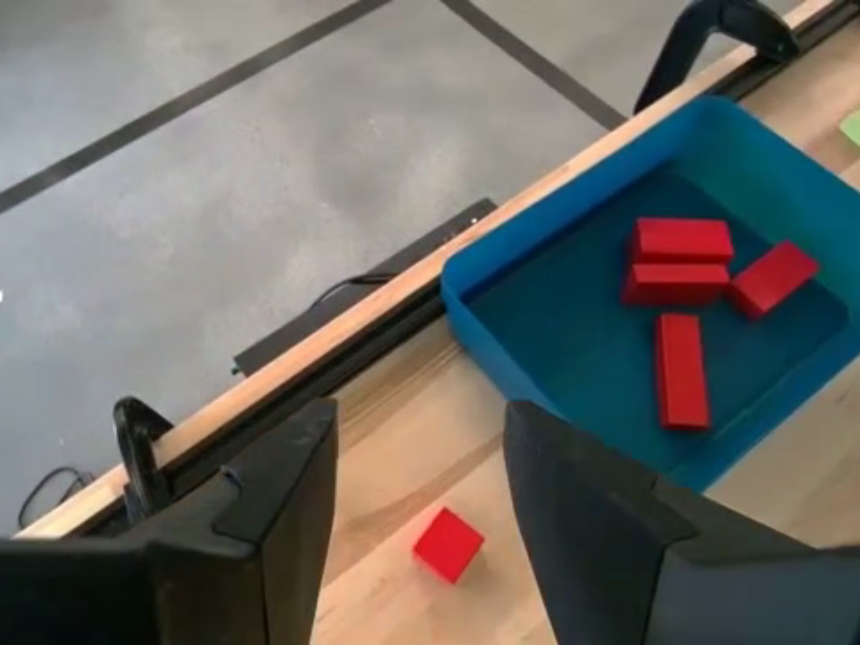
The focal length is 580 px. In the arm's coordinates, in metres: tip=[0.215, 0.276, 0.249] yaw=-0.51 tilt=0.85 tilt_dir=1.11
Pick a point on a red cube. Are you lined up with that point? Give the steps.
Red cube: pixel (448, 541)
Spot straight below the gripper: (426, 572)
Error right in the picture ~ 0.012 m
Error up in the picture ~ 0.014 m
Picture right, in the arm's axes = (cos(yaw), sin(yaw)) = (cos(-0.51), sin(-0.51)) = (0.873, -0.488)
Picture up, in the arm's axes = (-sin(yaw), cos(yaw)) = (0.488, 0.873)
Move = error right * picture right + error up * picture up = 0.012 * (0.873, -0.488) + 0.014 * (0.488, 0.873) = (0.017, 0.006) m
New position = tip + move = (0.215, 0.276) + (0.017, 0.006) = (0.232, 0.282) m
Length of the move = sqrt(0.017**2 + 0.006**2) = 0.018 m
Lined up (within 0.02 m)? 0.018 < 0.02, so yes
